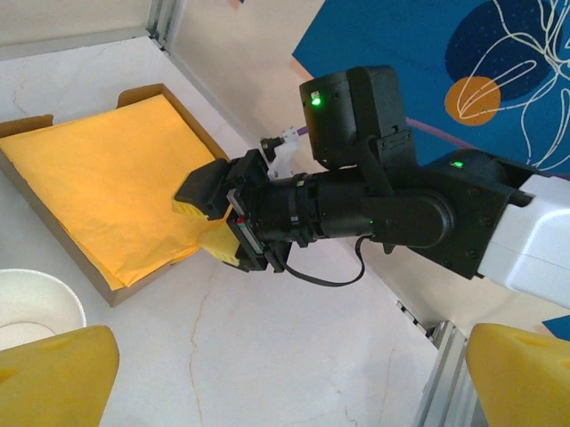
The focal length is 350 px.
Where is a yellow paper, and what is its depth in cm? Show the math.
Location: (108, 171)
Edges: (80, 120), (188, 254)
Apparent size = √((188 - 80)² + (254 - 120)²) = 172 px
True size ≈ 20.1 cm
Distance from the camera = focal length · true size / apparent size = 350 · 20.1 / 172 = 40.9 cm
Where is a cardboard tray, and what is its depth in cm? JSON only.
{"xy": [135, 95], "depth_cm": 44.8}
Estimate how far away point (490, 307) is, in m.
0.54
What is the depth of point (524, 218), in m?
0.18
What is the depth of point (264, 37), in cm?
54.0
